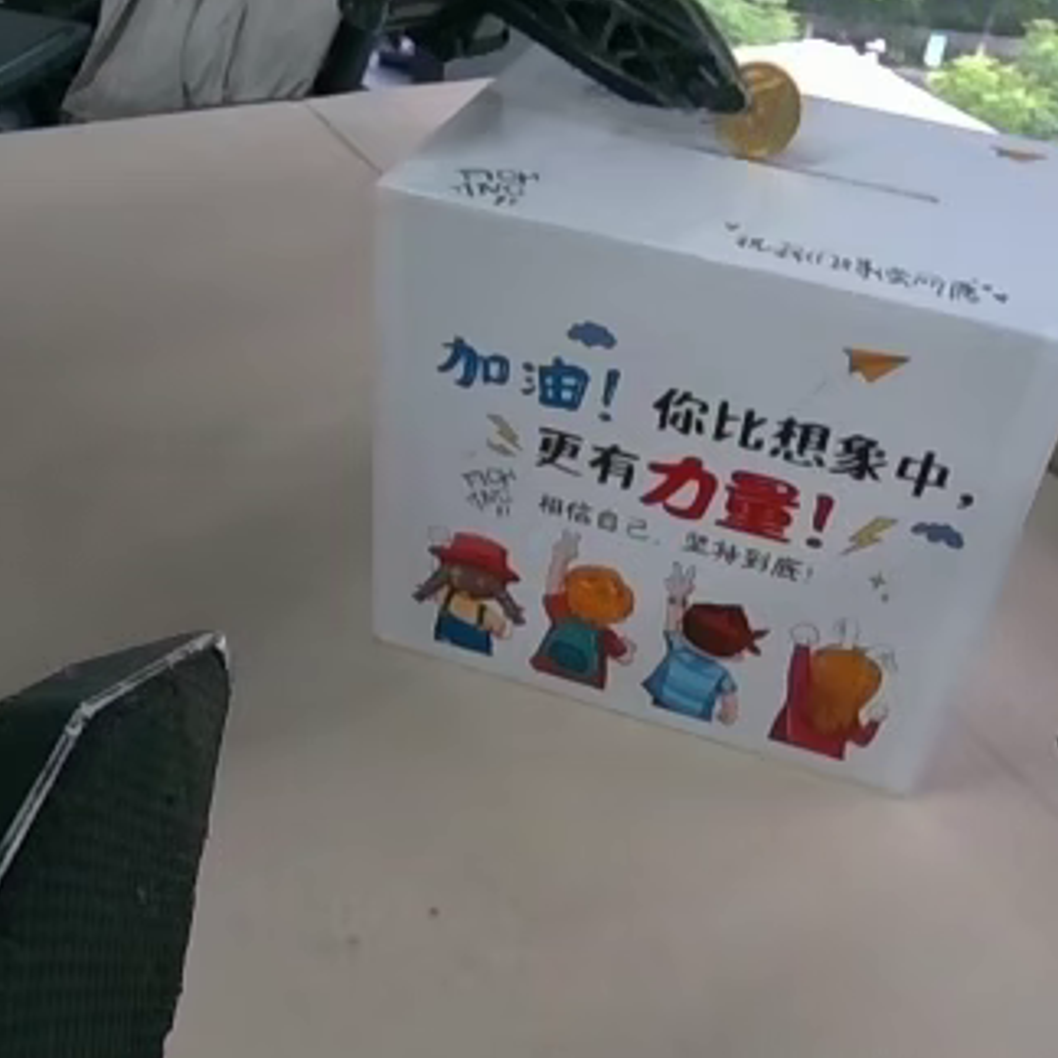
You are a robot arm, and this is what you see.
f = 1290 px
Query: Which way in the image, up or down, should the robot move the gold coin to put it at the box @ (723, 413)?
Result: down
Query: is the box @ (723, 413) less than 7 cm across
Result: no
Query: Should the gold coin be moved right or left so that it lands in the horizontal middle of the photo?
Result: left
